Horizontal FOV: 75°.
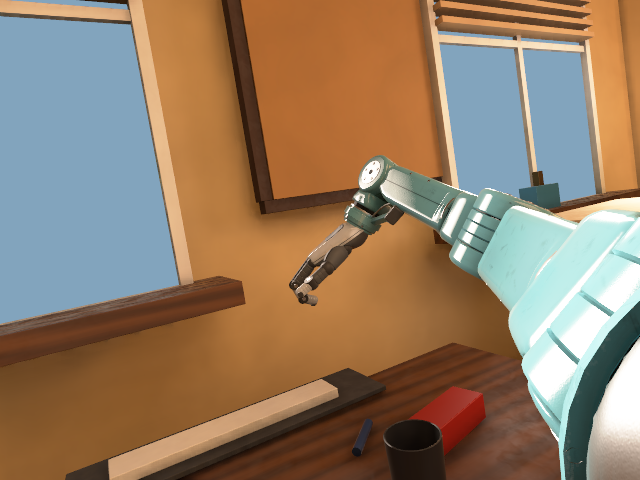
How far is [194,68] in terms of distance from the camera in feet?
4.417

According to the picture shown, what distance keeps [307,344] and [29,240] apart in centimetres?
91.8

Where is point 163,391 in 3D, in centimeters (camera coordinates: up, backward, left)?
(-46.8, -128.9, 48.3)

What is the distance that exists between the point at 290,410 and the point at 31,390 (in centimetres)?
79.2

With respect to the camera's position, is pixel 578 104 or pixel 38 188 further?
pixel 578 104

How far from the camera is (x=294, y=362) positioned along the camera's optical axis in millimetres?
1499

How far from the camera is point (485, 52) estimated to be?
1.776 m

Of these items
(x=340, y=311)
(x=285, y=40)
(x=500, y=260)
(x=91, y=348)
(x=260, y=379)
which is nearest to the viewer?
(x=500, y=260)

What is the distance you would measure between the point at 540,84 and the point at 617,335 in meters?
2.207

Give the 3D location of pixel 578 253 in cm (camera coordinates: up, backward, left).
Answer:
(-0.6, -19.7, -12.2)

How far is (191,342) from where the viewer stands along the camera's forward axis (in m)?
1.330

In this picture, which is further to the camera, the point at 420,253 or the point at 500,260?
the point at 420,253

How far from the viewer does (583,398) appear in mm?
110

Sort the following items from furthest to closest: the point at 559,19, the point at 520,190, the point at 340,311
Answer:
the point at 559,19 > the point at 520,190 > the point at 340,311

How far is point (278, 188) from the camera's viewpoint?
1.328m

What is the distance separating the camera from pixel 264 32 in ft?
4.307

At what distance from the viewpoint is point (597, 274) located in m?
0.158

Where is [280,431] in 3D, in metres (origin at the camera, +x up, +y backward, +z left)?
(-0.354, -0.773, 0.073)

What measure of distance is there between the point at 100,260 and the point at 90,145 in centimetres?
29.7

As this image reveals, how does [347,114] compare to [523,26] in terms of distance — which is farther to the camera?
[523,26]

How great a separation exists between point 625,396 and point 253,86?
1.345 meters

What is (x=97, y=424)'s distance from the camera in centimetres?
120.3

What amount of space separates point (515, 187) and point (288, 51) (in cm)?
115.7
